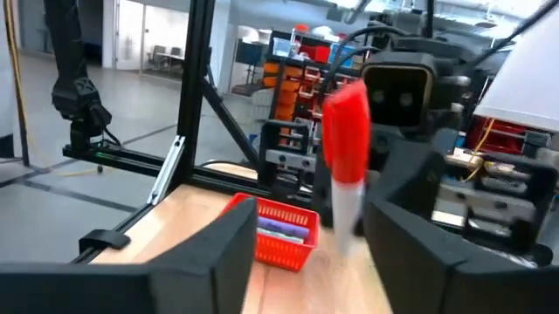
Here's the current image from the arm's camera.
> Judge whether the red cap at pixel (348, 149) lies more than 23 centimeters away from the camera.
No
> Between the red cap at pixel (348, 149) and point (465, 15), how far is it? Answer in centimeters. Just the number.
526.0
> How far apart are point (172, 218) and point (208, 198) in real space, point to point? Answer in centimeters. Just the number.
10.6
